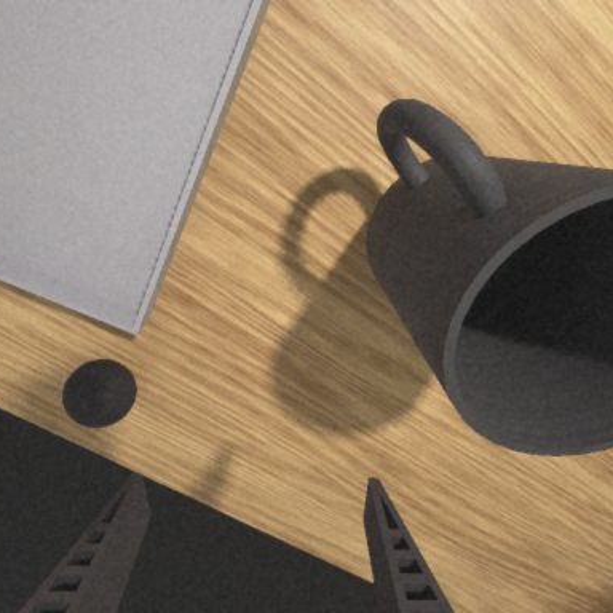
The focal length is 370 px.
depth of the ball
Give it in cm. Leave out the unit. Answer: 20.2
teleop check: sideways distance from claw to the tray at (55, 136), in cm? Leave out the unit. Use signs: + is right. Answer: -10.4
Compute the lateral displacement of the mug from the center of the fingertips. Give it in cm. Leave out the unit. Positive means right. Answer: 12.7
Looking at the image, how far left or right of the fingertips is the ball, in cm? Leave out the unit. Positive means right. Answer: -9.4
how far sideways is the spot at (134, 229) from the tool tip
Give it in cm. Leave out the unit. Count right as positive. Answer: -7.3
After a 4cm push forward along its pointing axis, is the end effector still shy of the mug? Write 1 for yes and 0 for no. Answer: 1
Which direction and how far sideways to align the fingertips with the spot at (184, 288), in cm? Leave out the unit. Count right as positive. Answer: -5.2
